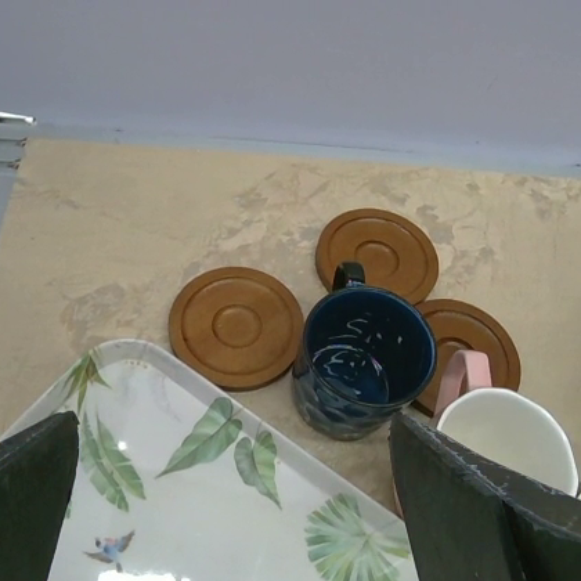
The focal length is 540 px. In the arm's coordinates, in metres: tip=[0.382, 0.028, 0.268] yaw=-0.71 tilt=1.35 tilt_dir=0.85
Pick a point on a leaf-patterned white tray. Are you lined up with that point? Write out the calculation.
Leaf-patterned white tray: pixel (212, 540)
Where the gripper would land if lowered straight down: (221, 549)
Offset right in the picture ≈ -0.007 m
Offset up in the picture ≈ 0.006 m
Picture right, in the arm's axes = (cos(yaw), sin(yaw)) = (cos(-0.71), sin(-0.71)) = (0.758, -0.652)
Picture up, in the arm's axes = (-sin(yaw), cos(yaw)) = (0.652, 0.758)
Move = offset right · picture right + offset up · picture up = -0.007 · (0.758, -0.652) + 0.006 · (0.652, 0.758) = (-0.001, 0.009) m
New position = tip + move = (0.382, 0.028) + (-0.001, 0.009) = (0.381, 0.037) m
Length of the move = √((-0.001)² + 0.009²) = 0.009 m
Lined up (within 0.02 m)? 0.009 < 0.02, so yes
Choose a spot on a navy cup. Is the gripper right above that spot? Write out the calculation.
Navy cup: pixel (368, 352)
Where the gripper would land if lowered straight down: (221, 549)
Offset right in the picture ≈ 0.106 m
Offset up in the picture ≈ 0.137 m
Picture right, in the arm's axes = (cos(yaw), sin(yaw)) = (cos(-0.71), sin(-0.71)) = (0.758, -0.652)
Picture up, in the arm's axes = (-sin(yaw), cos(yaw)) = (0.652, 0.758)
Move = offset right · picture right + offset up · picture up = 0.106 · (0.758, -0.652) + 0.137 · (0.652, 0.758) = (0.170, 0.035) m
New position = tip + move = (0.382, 0.028) + (0.170, 0.035) = (0.552, 0.063) m
Length of the move = √(0.170² + 0.035²) = 0.174 m
Lined up (within 0.02 m)? 0.174 ≥ 0.02, so no
